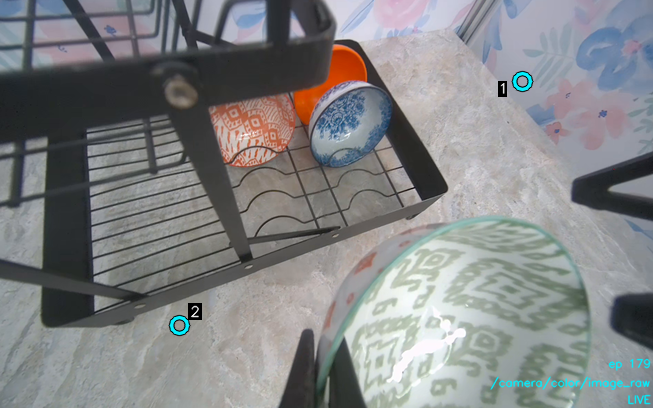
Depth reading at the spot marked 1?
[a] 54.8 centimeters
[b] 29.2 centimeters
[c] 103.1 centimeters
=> [a]
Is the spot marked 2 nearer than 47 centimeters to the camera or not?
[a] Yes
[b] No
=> [a]
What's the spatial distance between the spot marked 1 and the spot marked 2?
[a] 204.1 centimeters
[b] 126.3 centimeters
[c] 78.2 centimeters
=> [c]
